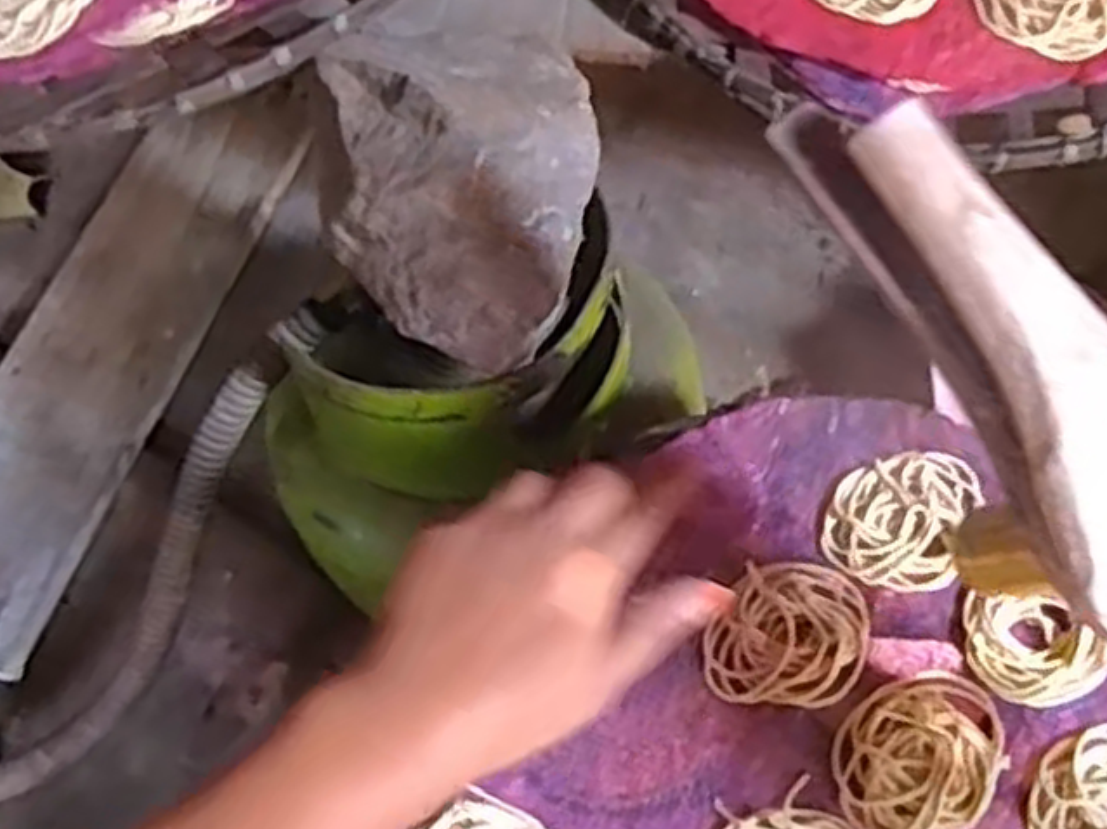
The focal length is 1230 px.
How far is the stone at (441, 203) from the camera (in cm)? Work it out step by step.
Endpoints: (476, 31), (476, 378)
True span ≈ 15.3 cm
Span in pixels = 378 - 31 = 347 px
Depth = focal length × true span / span in pixels = 1230 × 15.3 / 347 = 54.2 cm
